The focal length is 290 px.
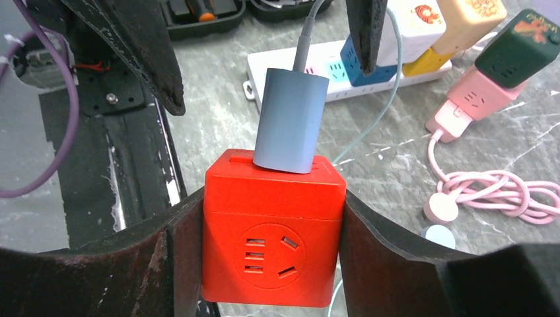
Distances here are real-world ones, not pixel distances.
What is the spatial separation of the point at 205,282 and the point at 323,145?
0.284 m

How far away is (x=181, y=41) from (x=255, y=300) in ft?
1.253

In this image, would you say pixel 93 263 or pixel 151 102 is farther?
pixel 151 102

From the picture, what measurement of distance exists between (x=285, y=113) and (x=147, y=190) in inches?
10.66

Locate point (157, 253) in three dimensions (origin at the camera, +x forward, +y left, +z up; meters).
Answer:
(0.080, 0.036, -0.027)

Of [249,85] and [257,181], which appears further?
[249,85]

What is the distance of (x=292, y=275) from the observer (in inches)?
4.83

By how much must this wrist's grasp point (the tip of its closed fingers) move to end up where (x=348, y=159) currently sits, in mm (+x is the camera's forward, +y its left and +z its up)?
(235, -90, 16)

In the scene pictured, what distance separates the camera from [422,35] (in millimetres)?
282

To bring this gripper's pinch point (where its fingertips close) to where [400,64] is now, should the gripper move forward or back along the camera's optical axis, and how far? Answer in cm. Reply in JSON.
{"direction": "forward", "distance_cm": 16.0}

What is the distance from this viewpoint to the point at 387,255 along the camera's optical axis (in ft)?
0.230

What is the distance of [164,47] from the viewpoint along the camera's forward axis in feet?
0.388

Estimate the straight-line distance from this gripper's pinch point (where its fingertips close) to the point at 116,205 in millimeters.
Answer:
249

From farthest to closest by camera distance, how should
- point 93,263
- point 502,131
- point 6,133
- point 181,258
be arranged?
point 502,131 > point 6,133 > point 181,258 > point 93,263

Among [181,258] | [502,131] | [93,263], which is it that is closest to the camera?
[93,263]

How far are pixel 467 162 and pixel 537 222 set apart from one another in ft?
0.387

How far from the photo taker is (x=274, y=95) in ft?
0.386

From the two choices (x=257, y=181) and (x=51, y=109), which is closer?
(x=257, y=181)

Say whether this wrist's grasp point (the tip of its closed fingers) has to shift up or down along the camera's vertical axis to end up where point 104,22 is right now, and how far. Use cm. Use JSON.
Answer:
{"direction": "up", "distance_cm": 6.2}

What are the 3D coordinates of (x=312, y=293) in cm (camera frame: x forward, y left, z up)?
(12.5, -1.2, -6.0)

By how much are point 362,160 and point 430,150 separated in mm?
96

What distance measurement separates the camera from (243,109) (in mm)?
384

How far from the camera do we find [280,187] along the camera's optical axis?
0.116 m

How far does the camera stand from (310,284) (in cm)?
12.4

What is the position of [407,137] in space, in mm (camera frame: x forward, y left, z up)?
(410, -175, 28)

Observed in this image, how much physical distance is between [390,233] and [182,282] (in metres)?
0.072

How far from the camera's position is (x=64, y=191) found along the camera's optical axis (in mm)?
312
